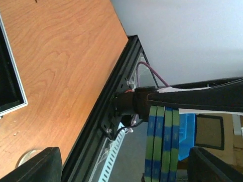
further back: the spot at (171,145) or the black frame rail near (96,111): the black frame rail near (96,111)
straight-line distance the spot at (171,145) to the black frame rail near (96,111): 40.6 centimeters
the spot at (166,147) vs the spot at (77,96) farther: the spot at (77,96)
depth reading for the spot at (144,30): 72.5 centimeters
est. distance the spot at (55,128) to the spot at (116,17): 41.2 centimeters
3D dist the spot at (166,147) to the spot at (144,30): 68.9 centimeters
